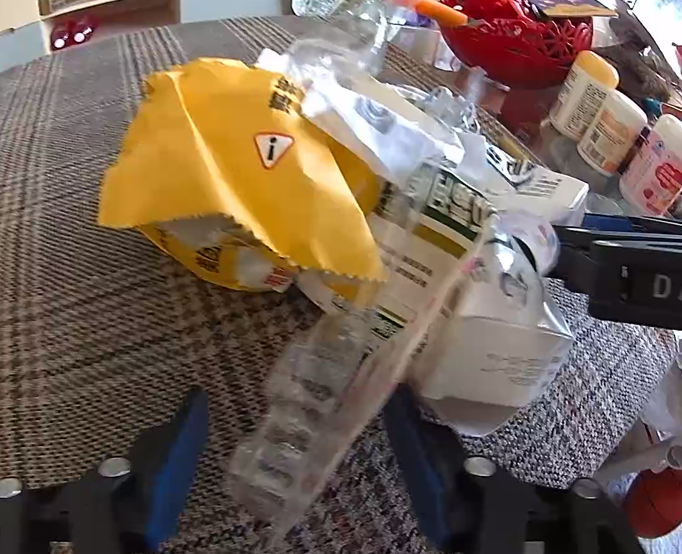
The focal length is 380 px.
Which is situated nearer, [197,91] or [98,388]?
[197,91]

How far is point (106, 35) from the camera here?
1.024 metres

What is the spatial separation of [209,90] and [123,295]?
0.095 m

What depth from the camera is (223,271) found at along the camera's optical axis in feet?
0.435

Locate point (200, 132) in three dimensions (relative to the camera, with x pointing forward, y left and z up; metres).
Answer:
(0.086, 0.034, 0.036)

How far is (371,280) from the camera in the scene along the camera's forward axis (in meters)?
0.097

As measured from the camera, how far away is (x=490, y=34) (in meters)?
0.331

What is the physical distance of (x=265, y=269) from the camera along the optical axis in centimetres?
12.6

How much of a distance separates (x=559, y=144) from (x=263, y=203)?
1.324 ft

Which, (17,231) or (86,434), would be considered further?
(17,231)

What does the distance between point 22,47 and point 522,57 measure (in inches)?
57.76

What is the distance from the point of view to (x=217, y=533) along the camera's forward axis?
0.098 meters

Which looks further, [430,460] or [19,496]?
[430,460]

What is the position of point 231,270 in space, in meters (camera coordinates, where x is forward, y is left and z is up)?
(0.129, 0.038, 0.002)

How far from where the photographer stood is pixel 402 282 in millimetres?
107

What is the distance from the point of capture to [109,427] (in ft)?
0.359

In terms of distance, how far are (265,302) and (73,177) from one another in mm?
141

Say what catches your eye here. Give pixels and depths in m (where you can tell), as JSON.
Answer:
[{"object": "clear plastic blister tray", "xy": [317, 411]}, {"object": "yellow wrapper", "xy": [235, 174], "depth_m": 0.086}]
